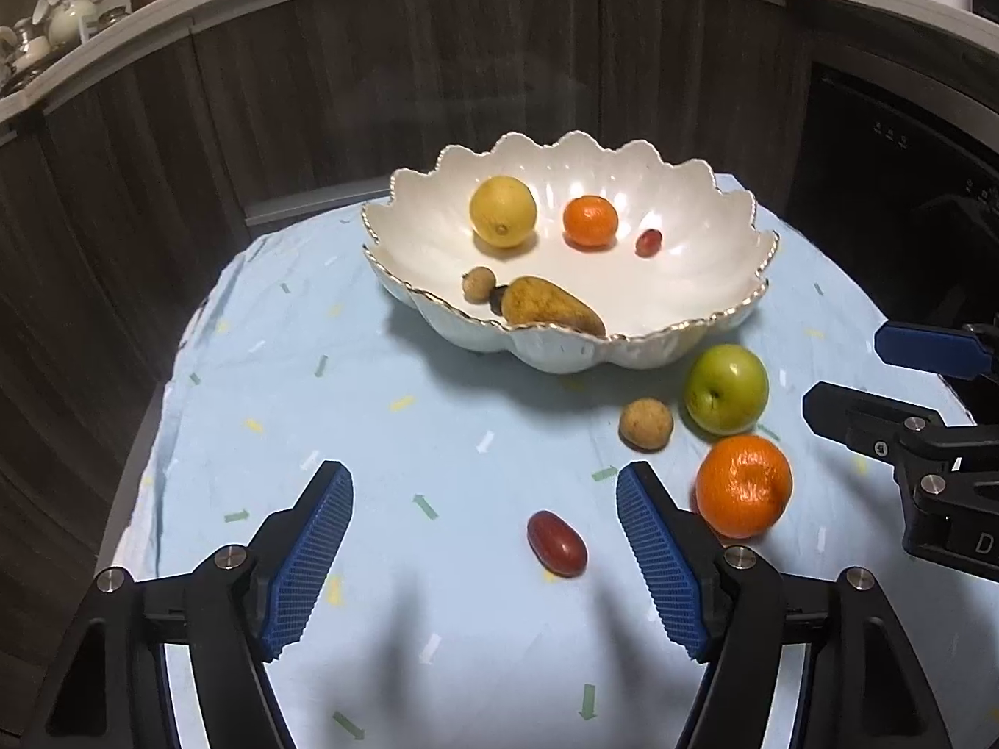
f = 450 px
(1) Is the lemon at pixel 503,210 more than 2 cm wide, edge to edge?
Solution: yes
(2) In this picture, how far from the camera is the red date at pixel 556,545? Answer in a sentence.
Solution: The camera is 17.4 cm from the red date at pixel 556,545.
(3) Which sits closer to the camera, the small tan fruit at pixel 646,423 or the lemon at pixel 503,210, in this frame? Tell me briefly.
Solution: Looks like the small tan fruit.
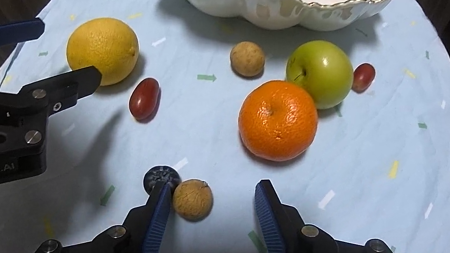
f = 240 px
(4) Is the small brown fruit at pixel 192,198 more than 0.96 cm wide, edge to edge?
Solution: yes
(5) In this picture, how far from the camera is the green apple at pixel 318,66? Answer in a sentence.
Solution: The camera is 13.2 cm from the green apple at pixel 318,66.
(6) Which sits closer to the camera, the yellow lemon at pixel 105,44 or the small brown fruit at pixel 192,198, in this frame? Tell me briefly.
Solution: Looks like the small brown fruit.
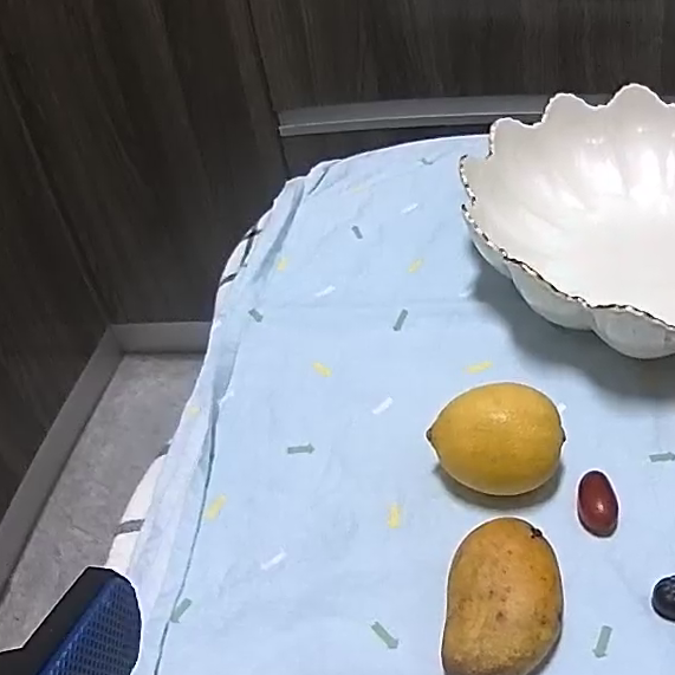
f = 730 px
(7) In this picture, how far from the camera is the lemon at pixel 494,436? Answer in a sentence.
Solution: The camera is 32.7 cm from the lemon at pixel 494,436.
